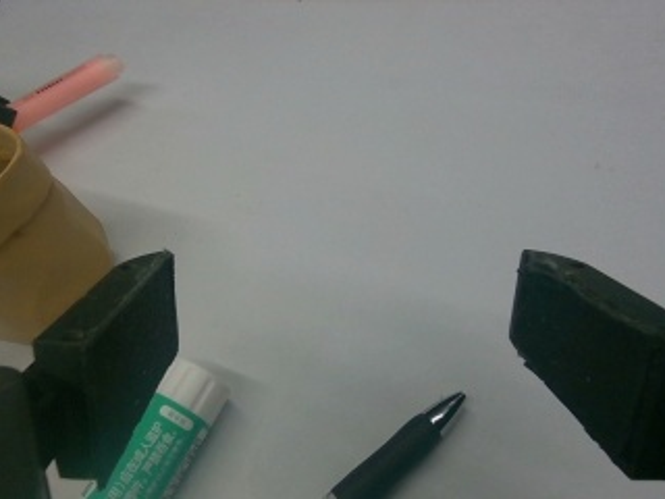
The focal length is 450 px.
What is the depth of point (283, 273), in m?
0.208
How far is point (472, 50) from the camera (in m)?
0.291
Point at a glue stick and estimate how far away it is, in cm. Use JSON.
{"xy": [188, 400], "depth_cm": 15.3}
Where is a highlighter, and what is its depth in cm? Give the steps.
Location: (100, 69)
Opposite edges: (15, 117), (118, 60)
Size in the image = sqrt((118 - 15)^2 + (117 - 60)^2) = 118 px
True size ≈ 7.9 cm
Distance from the camera = focal length * true size / size in the image = 450 * 7.9 / 118 = 30.1 cm
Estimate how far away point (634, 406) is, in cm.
6.5
